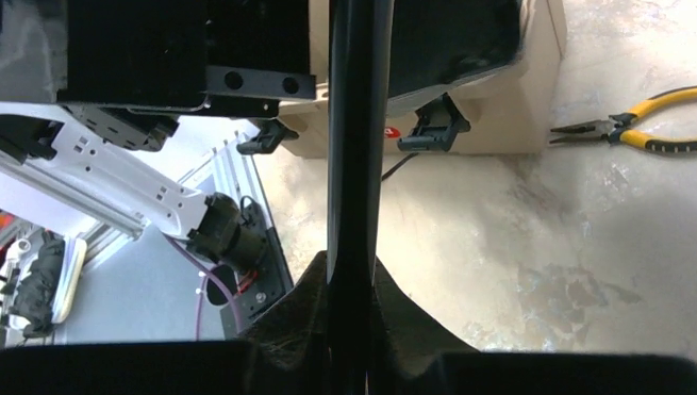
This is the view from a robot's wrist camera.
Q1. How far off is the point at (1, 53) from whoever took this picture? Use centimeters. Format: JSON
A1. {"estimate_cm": 10.0}

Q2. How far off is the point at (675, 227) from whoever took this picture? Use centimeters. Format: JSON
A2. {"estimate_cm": 43.4}

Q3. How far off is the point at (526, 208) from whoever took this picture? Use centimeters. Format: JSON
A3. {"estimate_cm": 52.7}

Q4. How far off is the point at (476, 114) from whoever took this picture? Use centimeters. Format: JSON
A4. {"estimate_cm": 49.2}

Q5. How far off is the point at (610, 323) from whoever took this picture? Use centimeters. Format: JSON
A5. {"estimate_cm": 42.5}

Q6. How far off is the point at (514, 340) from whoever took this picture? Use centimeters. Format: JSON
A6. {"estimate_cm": 46.3}

